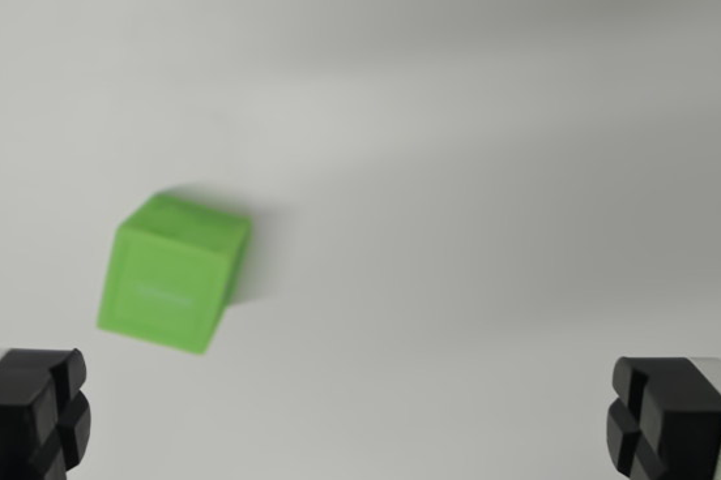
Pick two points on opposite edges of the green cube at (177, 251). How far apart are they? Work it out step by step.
Physical span ~ 7.5 cm
Edge pixels: (151, 341), (192, 202)
Span in pixels = sqrt((192 - 151)**2 + (341 - 202)**2) = 145 px
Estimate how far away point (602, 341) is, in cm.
37.2
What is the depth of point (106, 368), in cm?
38.5
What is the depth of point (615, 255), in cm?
35.7
